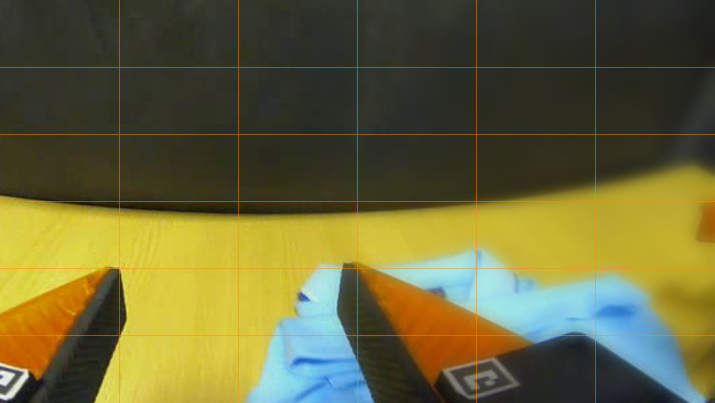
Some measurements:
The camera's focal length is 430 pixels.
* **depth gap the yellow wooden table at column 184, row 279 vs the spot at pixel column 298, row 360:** 66 mm
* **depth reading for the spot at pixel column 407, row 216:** 459 mm
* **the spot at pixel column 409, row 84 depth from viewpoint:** 360 mm
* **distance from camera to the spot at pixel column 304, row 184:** 408 mm
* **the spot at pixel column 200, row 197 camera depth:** 392 mm
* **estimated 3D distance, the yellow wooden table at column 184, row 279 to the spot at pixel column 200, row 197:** 104 mm
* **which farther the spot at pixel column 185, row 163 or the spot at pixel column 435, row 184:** the spot at pixel column 435, row 184
